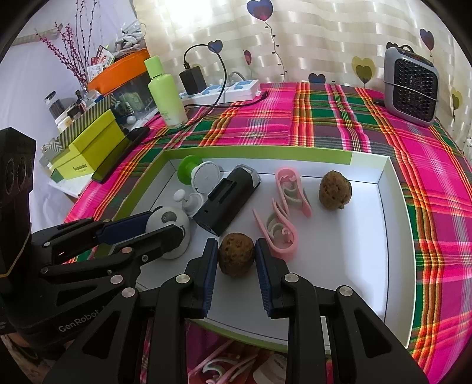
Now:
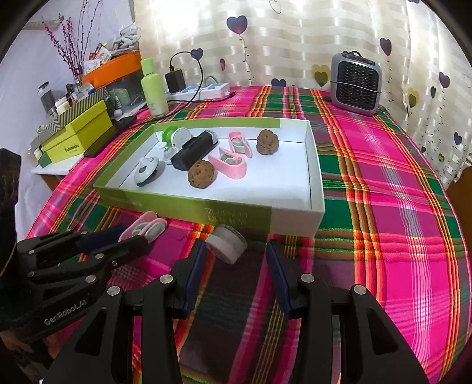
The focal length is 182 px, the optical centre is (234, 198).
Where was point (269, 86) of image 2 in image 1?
[306, 82]
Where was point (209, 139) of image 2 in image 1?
[249, 184]
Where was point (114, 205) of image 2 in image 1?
hidden
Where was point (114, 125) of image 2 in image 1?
[126, 136]
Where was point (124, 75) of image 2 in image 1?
[132, 78]
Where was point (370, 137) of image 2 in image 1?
[436, 164]
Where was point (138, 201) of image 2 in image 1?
hidden
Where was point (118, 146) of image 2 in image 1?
[128, 172]
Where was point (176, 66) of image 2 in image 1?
[192, 62]
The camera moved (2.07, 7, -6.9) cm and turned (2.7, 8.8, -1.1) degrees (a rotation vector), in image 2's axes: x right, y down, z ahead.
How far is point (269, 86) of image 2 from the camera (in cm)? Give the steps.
In image 1: (306, 82)
Lens distortion: too large to triangulate
Depth by eye ~ 45.8 cm
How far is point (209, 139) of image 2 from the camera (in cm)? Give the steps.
In image 1: (249, 184)
Lens distortion: small
Without the rotation = (249, 184) rotated by (-2.7, -8.8, 1.1) degrees = (221, 193)
Parallax in y = 193 - 139 = 54 px
Pixels from centre = 193 - 198 = -5 px
Depth = (focal length * move down - pixels from centre * move ahead) / parallax = (182 * 7 - (-5) * (-6.9)) / 54 = (1274 - 34.5) / 54 = 1239.5 / 54 = 23.0 cm
